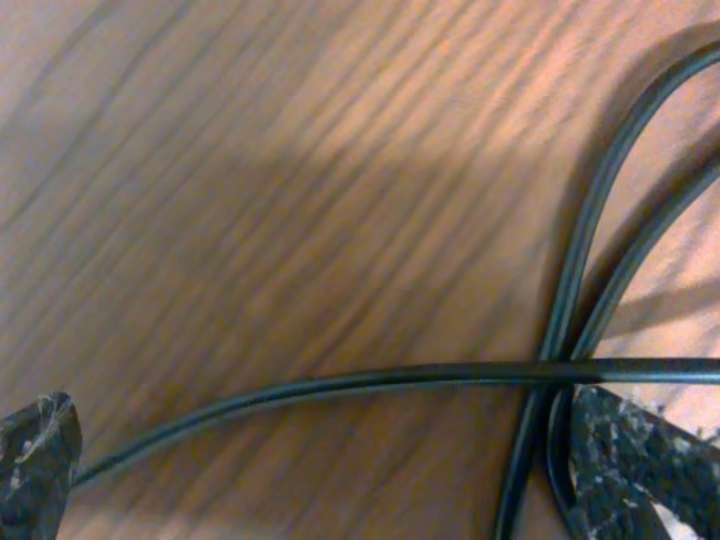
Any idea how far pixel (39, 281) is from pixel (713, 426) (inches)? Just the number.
5.8
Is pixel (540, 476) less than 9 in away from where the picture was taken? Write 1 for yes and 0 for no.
1
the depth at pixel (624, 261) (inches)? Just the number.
4.1
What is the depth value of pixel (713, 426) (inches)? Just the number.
4.0
